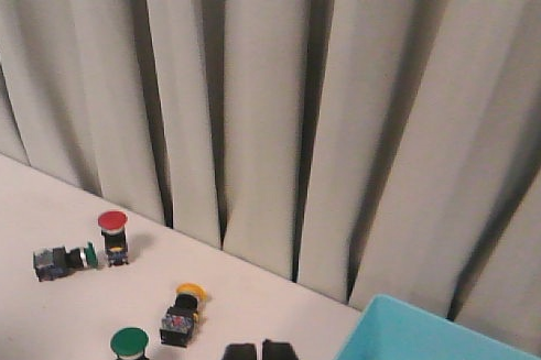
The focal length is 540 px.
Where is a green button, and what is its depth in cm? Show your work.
Pixel: (129, 341)
Edges: (112, 349), (146, 333)
Size in pixels = sqrt((146 - 112)^2 + (349 - 333)^2) = 38 px
Actual size: about 3.8 cm
Distance from the camera = focal length * actual size / size in pixels = 540 * 3.8 / 38 = 54.0 cm
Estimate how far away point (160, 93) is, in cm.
65.1
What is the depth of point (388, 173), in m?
0.582
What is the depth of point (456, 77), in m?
0.457
